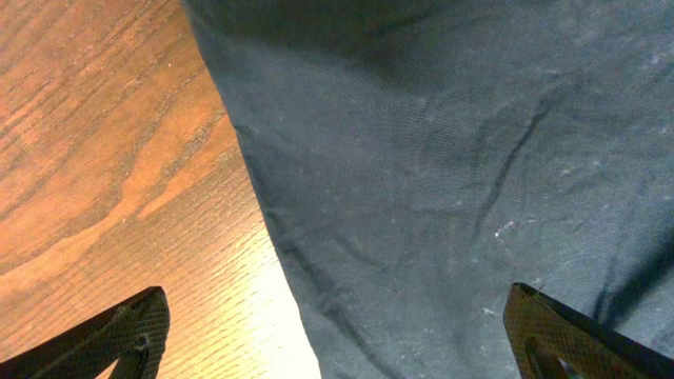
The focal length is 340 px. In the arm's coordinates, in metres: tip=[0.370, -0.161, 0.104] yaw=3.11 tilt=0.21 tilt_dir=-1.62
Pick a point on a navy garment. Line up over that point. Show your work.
Navy garment: at (455, 124)
Going straight down, the gripper lands at: (334, 207)
Gap right in the picture ≈ 0.059 m
Gap up in the picture ≈ 0.049 m
Picture right, in the arm's axes = (cos(yaw), sin(yaw)) = (cos(3.11), sin(3.11)) = (-1.000, 0.032)
Picture up, in the arm's axes = (-sin(yaw), cos(yaw)) = (-0.032, -1.000)
Move = gap right × picture right + gap up × picture up = 0.059 × (-1.000, 0.032) + 0.049 × (-0.032, -1.000) = (-0.061, -0.047) m
Goal = tip + move = (0.370, -0.161) + (-0.061, -0.047) = (0.309, -0.208) m
Distance to move = √((-0.061)² + (-0.047)²) = 0.077 m
Lined up before the move (within 0.02 m)? 0.077 ≥ 0.02, so no
